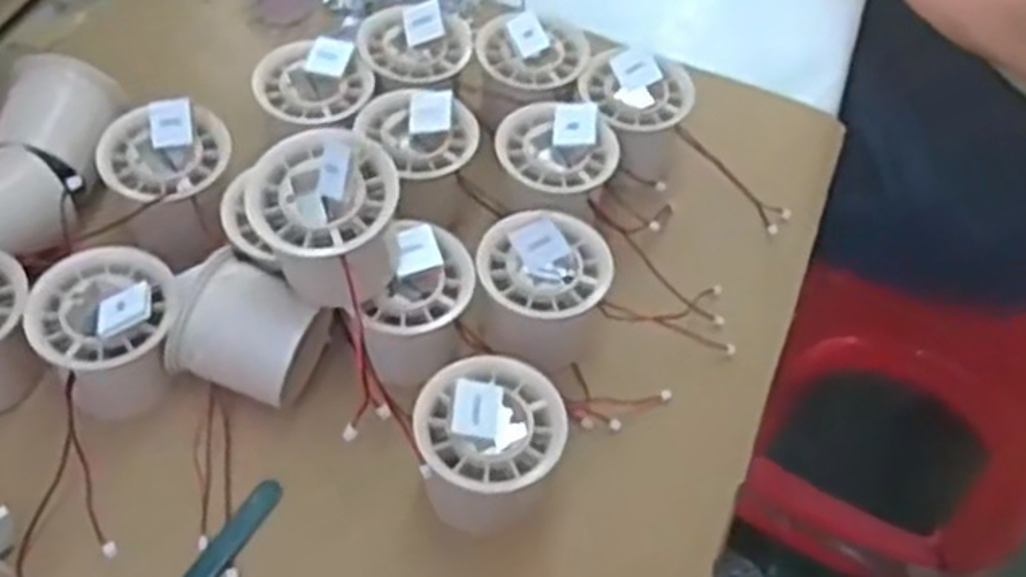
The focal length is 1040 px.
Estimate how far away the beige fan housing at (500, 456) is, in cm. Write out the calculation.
Edges: (490, 354), (490, 534)
Real span ≈ 7.0 cm
Span in pixels = 534 − 354 = 180 px
Depth = focal length × real span ÷ span in pixels = 1040 × 7.0 ÷ 180 = 40.4 cm
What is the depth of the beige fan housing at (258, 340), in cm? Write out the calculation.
Edges: (174, 281), (328, 341)
Real span ≈ 6.9 cm
Span in pixels = √((328 − 174)² + (341 − 281)²) = 165 px
Depth = focal length × real span ÷ span in pixels = 1040 × 6.9 ÷ 165 = 43.5 cm
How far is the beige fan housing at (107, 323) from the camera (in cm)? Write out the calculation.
Edges: (108, 246), (108, 422)
Real span ≈ 7.2 cm
Span in pixels = 422 − 246 = 176 px
Depth = focal length × real span ÷ span in pixels = 1040 × 7.2 ÷ 176 = 42.5 cm
